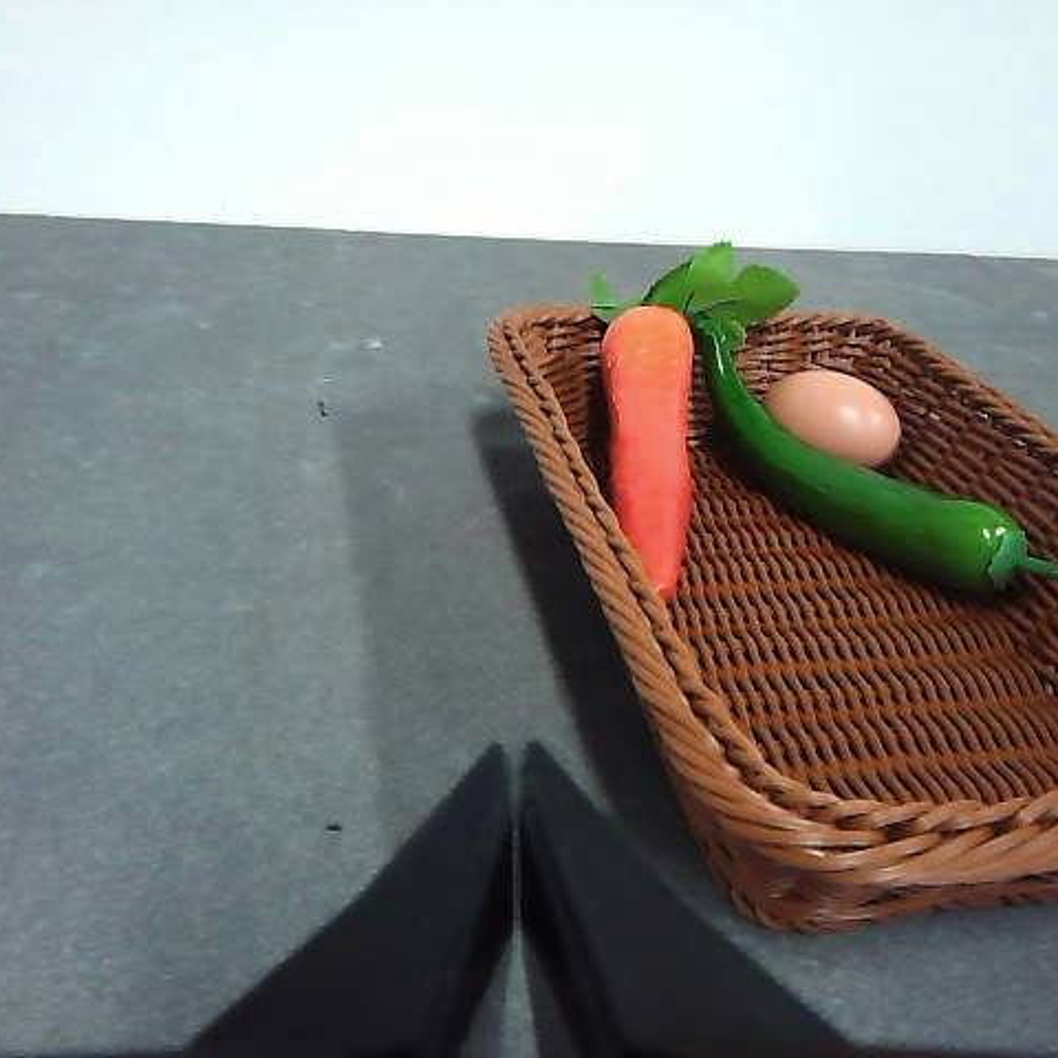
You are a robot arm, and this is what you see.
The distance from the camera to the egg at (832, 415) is 41.5 cm.
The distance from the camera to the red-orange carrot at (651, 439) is 36.9 cm.
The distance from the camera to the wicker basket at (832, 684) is 32.2 cm.
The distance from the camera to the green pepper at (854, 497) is 37.8 cm.
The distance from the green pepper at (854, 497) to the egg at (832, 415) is 5.1 cm.
